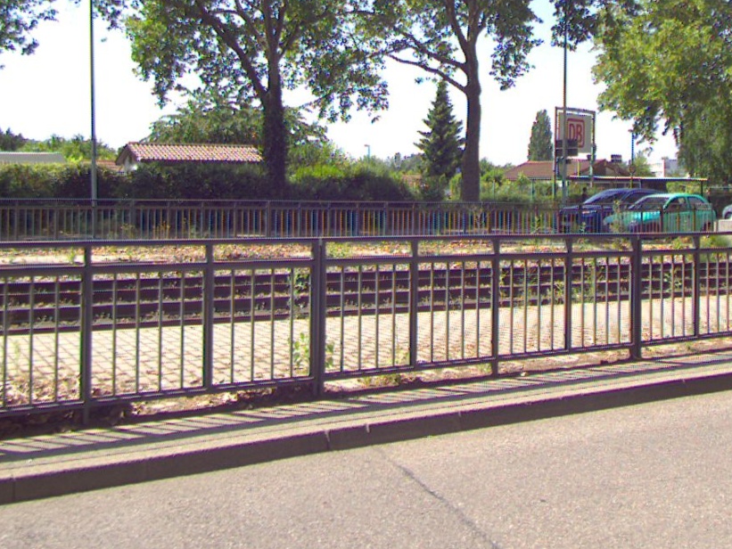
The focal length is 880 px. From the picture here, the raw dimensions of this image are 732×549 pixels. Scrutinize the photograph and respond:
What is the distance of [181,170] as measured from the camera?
30.4 m

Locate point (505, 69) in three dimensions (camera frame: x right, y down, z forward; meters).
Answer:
(6.34, -8.95, 39.36)

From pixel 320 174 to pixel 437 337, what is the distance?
31930 millimetres

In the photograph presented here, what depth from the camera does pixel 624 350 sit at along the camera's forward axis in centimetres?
697

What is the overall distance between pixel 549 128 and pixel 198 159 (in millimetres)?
21207

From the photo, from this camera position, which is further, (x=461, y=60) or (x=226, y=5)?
(x=461, y=60)

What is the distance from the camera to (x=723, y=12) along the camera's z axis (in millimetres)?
47717

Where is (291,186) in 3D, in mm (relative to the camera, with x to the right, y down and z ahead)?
(-2741, -3142, 32197)

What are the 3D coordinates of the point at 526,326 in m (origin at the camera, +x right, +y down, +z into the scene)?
(1.42, 0.43, 7.89)

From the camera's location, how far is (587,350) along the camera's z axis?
707 centimetres

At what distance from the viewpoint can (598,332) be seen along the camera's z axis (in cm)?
693

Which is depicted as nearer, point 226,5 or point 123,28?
point 226,5

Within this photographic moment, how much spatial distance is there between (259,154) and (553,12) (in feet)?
45.9

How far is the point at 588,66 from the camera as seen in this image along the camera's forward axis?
2243 inches

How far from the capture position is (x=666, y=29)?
44.5 m

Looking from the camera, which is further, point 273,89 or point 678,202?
point 273,89

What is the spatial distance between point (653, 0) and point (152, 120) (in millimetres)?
28297

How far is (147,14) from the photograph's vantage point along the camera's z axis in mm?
32687

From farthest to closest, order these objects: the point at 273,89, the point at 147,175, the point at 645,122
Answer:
1. the point at 645,122
2. the point at 273,89
3. the point at 147,175

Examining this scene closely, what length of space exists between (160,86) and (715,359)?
90.8ft

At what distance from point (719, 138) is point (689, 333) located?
52.0m

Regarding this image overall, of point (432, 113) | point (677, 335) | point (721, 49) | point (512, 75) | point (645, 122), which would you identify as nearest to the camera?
point (677, 335)

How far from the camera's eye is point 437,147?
72.2 metres
